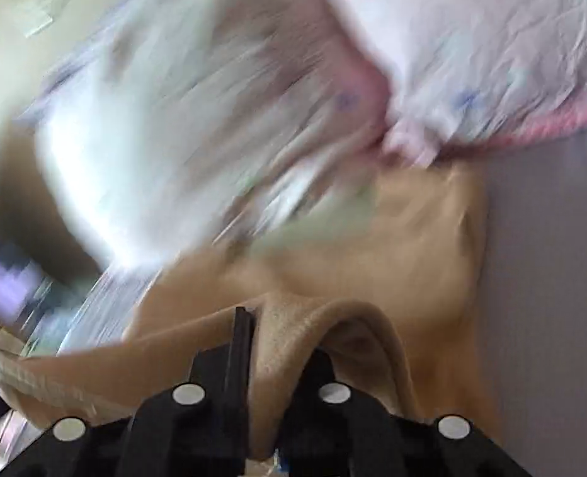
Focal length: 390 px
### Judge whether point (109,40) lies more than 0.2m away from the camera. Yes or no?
Yes.

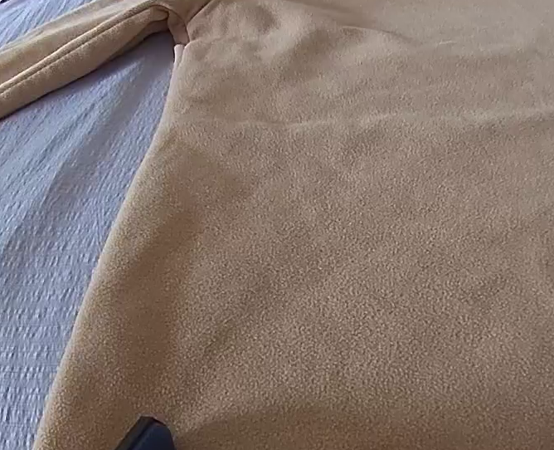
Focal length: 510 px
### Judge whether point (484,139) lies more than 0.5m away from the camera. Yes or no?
No.

